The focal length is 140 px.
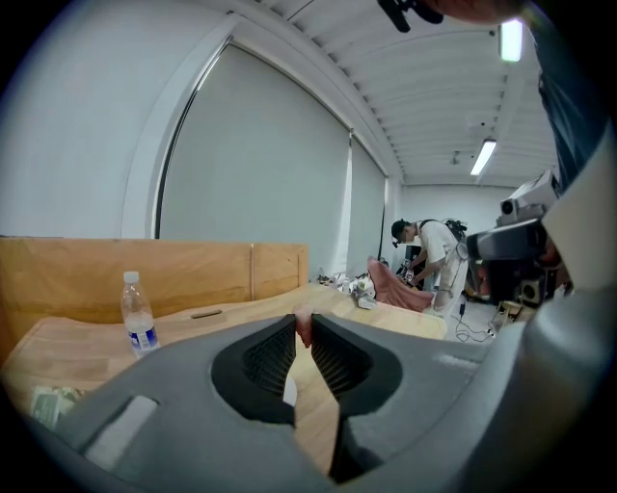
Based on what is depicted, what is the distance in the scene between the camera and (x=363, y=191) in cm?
226.1

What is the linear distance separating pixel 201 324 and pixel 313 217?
124.5 cm

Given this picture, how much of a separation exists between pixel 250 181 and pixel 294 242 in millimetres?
619

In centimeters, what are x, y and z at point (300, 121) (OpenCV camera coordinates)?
(-6.7, -117.7, 114.2)

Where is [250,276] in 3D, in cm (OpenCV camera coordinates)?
(-28.1, 15.9, 68.0)

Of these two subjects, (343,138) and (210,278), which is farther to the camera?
(343,138)

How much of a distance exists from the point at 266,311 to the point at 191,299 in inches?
12.49

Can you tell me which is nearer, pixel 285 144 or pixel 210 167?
pixel 210 167

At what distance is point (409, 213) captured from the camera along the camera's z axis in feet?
11.839

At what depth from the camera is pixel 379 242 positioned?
3.110m

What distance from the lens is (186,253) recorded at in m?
0.465

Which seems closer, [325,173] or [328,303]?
[328,303]

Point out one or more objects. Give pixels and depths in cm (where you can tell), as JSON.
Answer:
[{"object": "pink shrimp", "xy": [304, 328], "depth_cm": 10.2}, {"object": "person", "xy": [434, 261]}]

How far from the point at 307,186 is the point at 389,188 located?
2.847 meters

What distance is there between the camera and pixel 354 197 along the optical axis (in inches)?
79.78

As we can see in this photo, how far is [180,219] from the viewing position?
624 mm

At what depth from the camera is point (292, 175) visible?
1170 millimetres

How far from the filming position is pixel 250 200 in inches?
36.45
